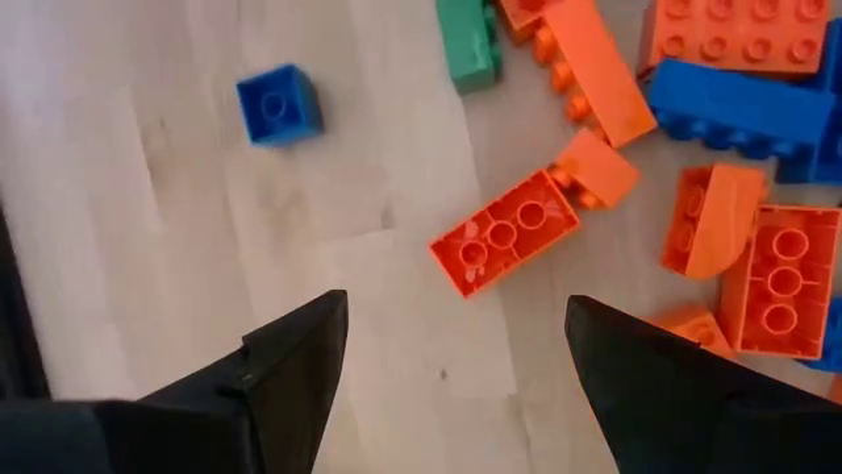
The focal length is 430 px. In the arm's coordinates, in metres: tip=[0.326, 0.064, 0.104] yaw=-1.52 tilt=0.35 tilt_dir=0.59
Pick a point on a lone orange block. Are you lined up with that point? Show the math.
Lone orange block: at (503, 244)
Going straight down, the gripper lands at: (482, 272)
Error right in the picture ≈ 0.010 m
Error up in the picture ≈ 0.013 m
Picture right, in the arm's axes = (cos(yaw), sin(yaw)) = (cos(-1.52), sin(-1.52)) = (0.051, -0.999)
Picture up, in the arm's axes = (-sin(yaw), cos(yaw)) = (0.999, 0.051)
Move = error right × picture right + error up × picture up = 0.010 × (0.051, -0.999) + 0.013 × (0.999, 0.051) = (0.013, -0.009) m
Goal = tip + move = (0.326, 0.064) + (0.013, -0.009) = (0.339, 0.055) m
Length of the move = √(0.013² + (-0.009)²) = 0.016 m
Lined up (within 0.02 m)? 0.016 < 0.02, so yes
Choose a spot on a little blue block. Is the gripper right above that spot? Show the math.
Little blue block: at (278, 105)
Going straight down, the gripper lands at: (482, 272)
Error right in the picture ≈ -0.103 m
Error up in the picture ≈ 0.082 m
Picture right, in the arm's axes = (cos(yaw), sin(yaw)) = (cos(-1.52), sin(-1.52)) = (0.051, -0.999)
Picture up, in the arm's axes = (-sin(yaw), cos(yaw)) = (0.999, 0.051)
Move = error right × picture right + error up × picture up = -0.103 × (0.051, -0.999) + 0.082 × (0.999, 0.051) = (0.077, 0.107) m
Goal = tip + move = (0.326, 0.064) + (0.077, 0.107) = (0.403, 0.171) m
Length of the move = √(0.077² + 0.107²) = 0.132 m
Lined up (within 0.02 m)? 0.132 ≥ 0.02, so no
